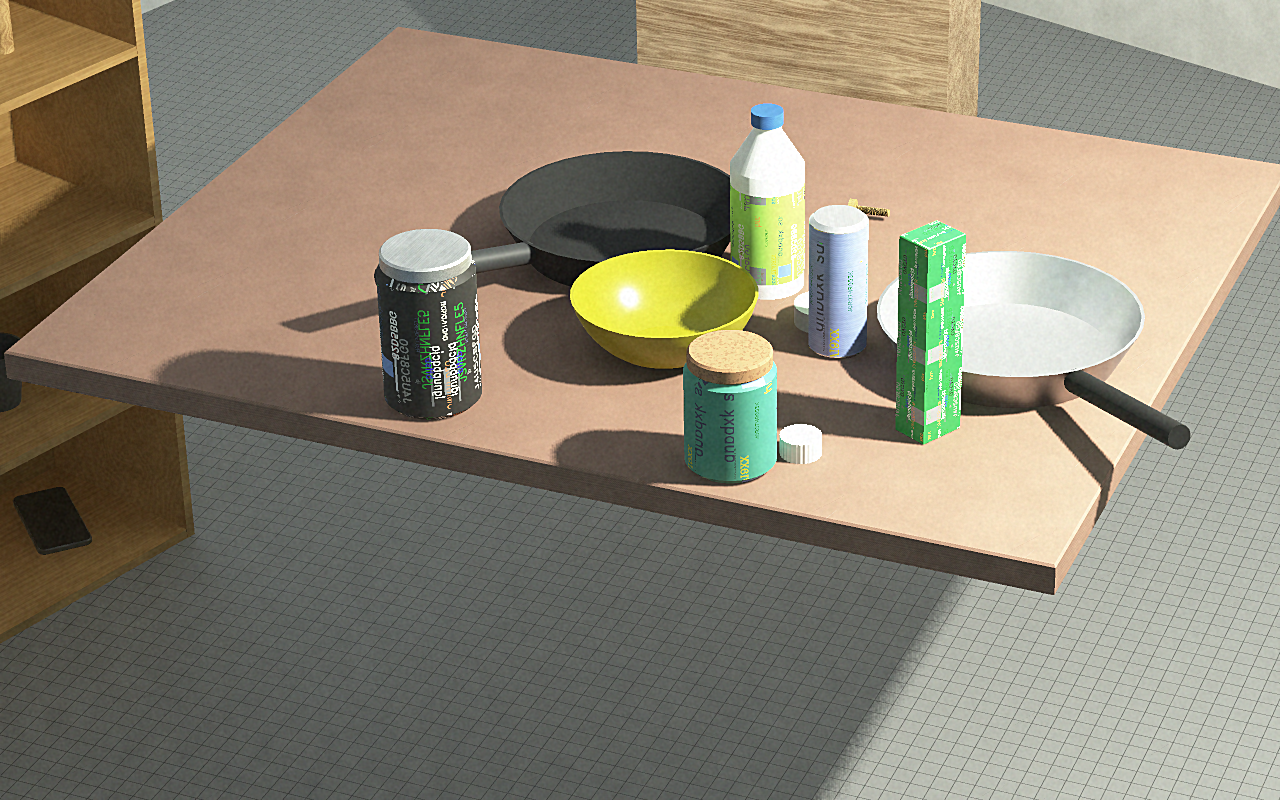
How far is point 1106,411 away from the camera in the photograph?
285.1 cm

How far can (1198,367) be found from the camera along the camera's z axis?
179.56 inches

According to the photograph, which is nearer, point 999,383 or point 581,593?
point 999,383

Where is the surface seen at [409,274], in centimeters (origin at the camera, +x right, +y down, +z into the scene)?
(-19.8, -10.8, 286.8)

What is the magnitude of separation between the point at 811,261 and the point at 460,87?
0.699 m

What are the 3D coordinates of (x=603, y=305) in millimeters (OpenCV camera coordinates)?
(-34, -87, 3064)

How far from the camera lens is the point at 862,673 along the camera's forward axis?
12.919 feet

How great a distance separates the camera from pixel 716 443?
2811 mm

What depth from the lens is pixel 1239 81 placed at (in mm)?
5374

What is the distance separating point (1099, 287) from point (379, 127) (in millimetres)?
827

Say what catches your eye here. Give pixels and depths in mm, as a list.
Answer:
- jar (730, 406): 2791 mm
- can (838, 281): 2976 mm

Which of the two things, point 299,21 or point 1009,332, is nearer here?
point 1009,332

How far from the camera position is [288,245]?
3.240 m

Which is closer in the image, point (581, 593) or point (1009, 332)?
point (1009, 332)

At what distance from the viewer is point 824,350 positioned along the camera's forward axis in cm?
301.4

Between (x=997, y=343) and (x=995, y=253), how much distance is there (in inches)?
4.27

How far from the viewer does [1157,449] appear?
14.346ft

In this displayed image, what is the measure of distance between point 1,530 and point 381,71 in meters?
0.980
